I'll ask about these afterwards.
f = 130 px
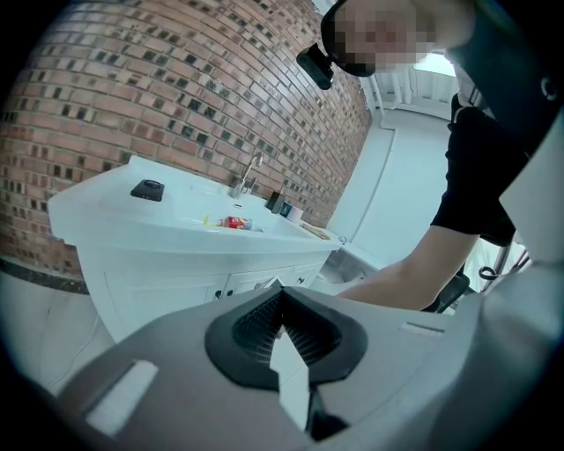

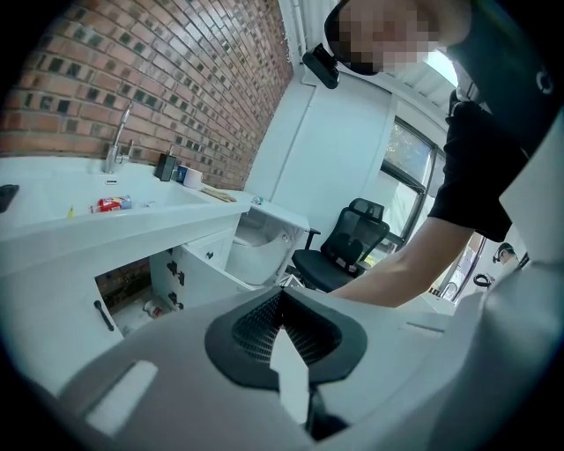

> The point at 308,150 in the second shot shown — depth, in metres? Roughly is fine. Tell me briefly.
1.4 metres from the camera.
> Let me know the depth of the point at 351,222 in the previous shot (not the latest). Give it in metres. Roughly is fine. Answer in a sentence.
Its depth is about 1.5 metres.
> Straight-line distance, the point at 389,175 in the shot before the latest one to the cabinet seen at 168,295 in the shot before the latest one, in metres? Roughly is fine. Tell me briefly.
Around 2.0 metres, point to point.
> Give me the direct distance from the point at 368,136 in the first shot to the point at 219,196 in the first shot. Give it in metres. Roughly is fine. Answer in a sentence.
It's about 2.1 metres.
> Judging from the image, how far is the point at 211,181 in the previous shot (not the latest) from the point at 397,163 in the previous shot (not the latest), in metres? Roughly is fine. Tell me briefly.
Somewhere around 1.9 metres.
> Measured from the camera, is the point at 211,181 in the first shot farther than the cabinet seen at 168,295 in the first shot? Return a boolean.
True
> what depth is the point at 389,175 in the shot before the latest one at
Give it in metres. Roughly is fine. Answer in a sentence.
It's 1.3 metres away.
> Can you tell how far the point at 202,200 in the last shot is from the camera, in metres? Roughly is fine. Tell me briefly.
Maybe 0.5 metres.
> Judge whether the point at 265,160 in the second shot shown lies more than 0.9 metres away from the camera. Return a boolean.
True
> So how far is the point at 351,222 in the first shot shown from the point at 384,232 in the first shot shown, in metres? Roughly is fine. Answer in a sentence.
The distance is about 0.4 metres.
